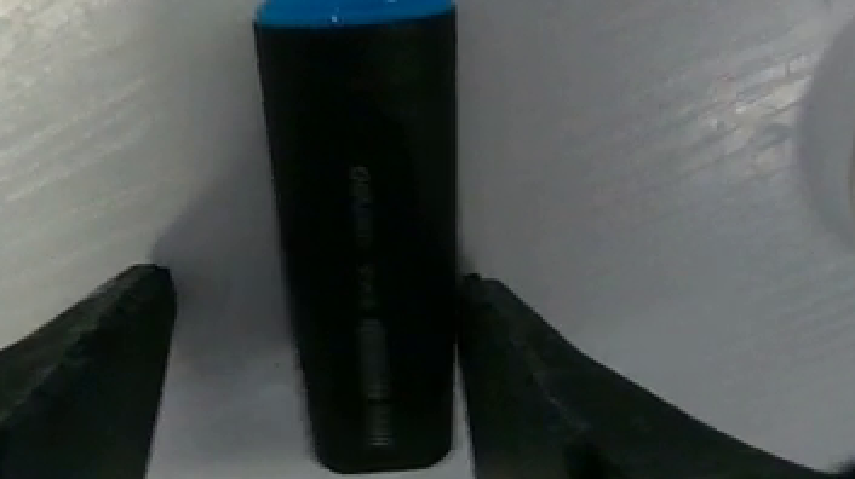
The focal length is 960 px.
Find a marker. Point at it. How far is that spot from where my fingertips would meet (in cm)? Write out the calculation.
Where the fingertips would meet: at (310, 294), depth ≈ 14.9 cm
Marker: at (357, 39), depth ≈ 12.4 cm
Forward = object depth − fingertip depth = 12.4 − 14.9 = -2.5 cm
Right of the fingertips ≈ 0.7 cm
Down from the fingertips ≈ -3.6 cm
Straight-line distance = √(forward² + right² + down²) = √((-2.5)² + 0.7² + (-3.6)²) = 4.4 cm
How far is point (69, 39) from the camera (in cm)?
13.7
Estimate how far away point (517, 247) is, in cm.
15.0
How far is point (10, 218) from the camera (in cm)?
14.6
